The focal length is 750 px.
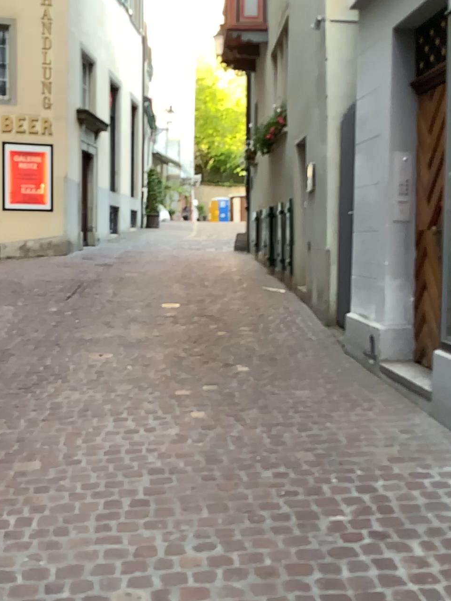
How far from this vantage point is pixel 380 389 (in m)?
4.97

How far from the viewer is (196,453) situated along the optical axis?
3.80m

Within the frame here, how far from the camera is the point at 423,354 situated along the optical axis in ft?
16.1

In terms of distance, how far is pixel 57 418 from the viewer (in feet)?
14.3

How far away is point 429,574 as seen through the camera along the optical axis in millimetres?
2599

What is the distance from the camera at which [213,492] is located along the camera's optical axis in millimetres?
3315

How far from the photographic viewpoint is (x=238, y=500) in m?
3.23

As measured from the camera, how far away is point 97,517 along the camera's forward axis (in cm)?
308

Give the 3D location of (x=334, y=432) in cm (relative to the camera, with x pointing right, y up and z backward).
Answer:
(58, -70, -408)

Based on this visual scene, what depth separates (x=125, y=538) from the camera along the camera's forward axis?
2893mm

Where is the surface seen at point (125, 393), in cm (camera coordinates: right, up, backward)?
(-65, -60, -490)

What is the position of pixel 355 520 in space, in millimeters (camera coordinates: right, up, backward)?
(509, -861, -3005)
